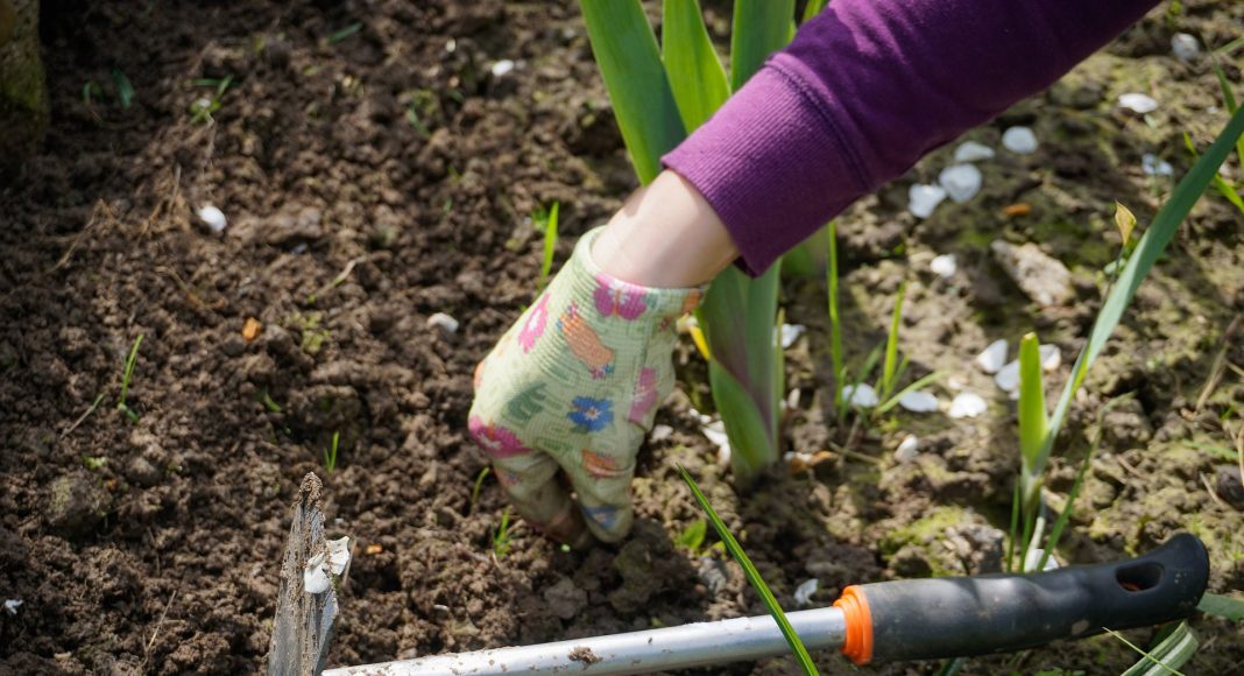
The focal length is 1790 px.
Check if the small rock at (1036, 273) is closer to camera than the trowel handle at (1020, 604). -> nope
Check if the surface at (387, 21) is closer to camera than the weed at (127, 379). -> nope
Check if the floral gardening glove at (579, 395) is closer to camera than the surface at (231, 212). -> yep
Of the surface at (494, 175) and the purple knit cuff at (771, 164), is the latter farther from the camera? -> nope
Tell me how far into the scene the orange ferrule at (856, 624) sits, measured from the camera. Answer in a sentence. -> In this image, the depth of the orange ferrule at (856, 624) is roughly 77.6cm.
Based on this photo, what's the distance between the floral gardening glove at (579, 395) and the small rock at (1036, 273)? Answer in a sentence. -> Between the floral gardening glove at (579, 395) and the small rock at (1036, 273), the distance is 29.9cm.
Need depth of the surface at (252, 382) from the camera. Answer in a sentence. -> The camera sees the surface at (252, 382) at a depth of 87.9cm.
